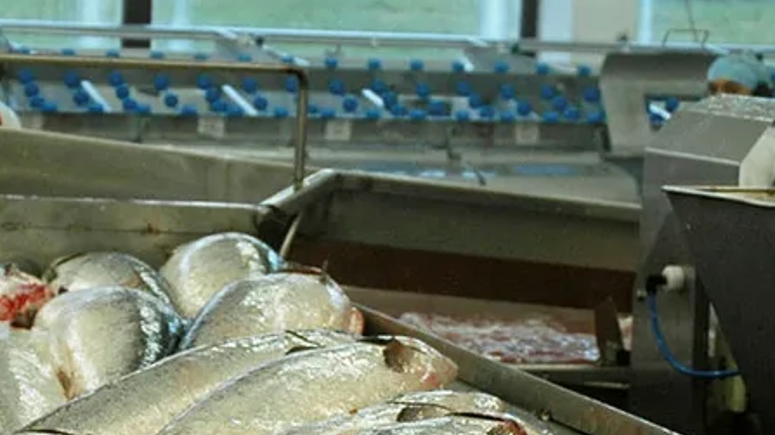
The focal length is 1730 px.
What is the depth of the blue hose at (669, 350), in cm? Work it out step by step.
Opposite edges: (646, 289), (736, 376)
Physical size ≈ 29.6 cm
Size in the image = √((736 − 646)² + (376 − 289)²) = 125 px
Depth = focal length × physical size / size in the image = 1730 × 29.6 / 125 = 409.7 cm
